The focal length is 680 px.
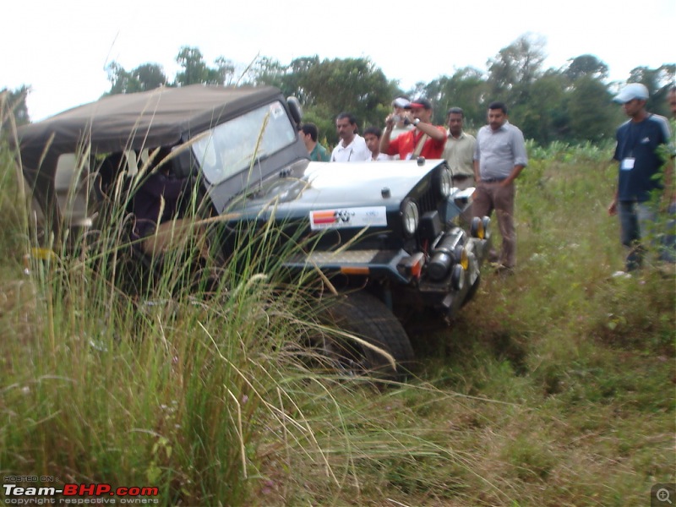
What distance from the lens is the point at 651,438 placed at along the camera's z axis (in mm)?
3225

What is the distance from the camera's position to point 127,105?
4.45 m

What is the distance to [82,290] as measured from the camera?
2262 millimetres

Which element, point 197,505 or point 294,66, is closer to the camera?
point 197,505

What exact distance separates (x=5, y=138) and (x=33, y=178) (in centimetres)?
171

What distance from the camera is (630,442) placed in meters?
3.24

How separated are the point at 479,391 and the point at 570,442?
712mm

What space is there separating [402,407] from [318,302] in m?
0.72

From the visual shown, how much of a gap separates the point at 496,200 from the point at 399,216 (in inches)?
112

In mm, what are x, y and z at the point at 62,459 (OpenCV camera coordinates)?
(-816, 610, 2018)

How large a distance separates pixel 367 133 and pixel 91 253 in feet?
15.6

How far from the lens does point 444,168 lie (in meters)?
4.88

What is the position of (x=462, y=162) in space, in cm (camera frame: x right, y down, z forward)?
(129, -94, 704)

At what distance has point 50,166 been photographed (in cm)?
435

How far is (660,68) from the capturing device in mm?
8219

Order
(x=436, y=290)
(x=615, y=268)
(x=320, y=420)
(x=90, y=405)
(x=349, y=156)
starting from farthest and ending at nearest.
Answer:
(x=349, y=156), (x=615, y=268), (x=436, y=290), (x=320, y=420), (x=90, y=405)

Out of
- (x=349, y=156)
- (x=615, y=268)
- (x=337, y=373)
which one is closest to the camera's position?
(x=337, y=373)

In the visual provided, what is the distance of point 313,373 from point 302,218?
4.23 ft

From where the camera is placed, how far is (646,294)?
4289mm

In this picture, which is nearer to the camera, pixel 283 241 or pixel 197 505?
pixel 197 505

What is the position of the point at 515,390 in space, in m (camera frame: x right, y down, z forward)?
(1.01, 0.78, 3.88)

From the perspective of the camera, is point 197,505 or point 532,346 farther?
point 532,346

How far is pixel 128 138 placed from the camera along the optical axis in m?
3.77
